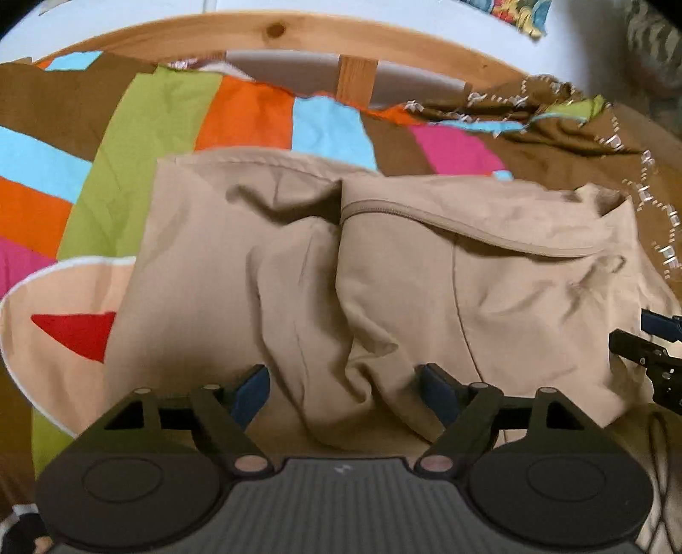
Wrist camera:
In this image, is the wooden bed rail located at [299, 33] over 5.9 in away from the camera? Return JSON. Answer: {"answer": true}
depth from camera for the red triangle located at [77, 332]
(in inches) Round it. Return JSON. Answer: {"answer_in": 5}
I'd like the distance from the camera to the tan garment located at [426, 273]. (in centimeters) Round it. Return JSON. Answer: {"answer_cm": 16}
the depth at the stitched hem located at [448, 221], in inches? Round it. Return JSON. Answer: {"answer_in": 7}
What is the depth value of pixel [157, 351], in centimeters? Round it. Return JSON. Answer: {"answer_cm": 13}
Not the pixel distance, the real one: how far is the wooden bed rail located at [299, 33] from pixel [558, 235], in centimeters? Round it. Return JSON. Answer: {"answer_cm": 35}
